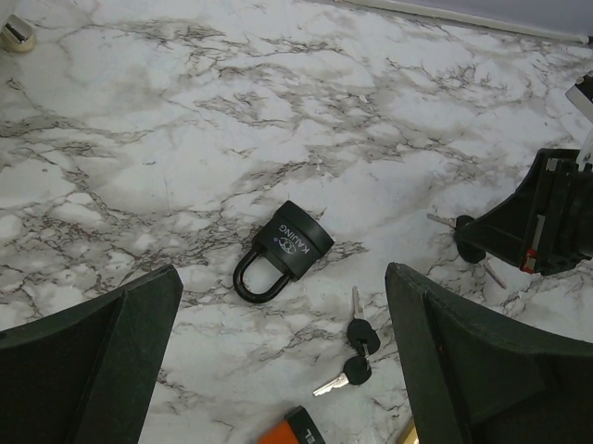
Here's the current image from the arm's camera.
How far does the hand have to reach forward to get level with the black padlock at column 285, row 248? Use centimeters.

9.8cm in the pointing direction.

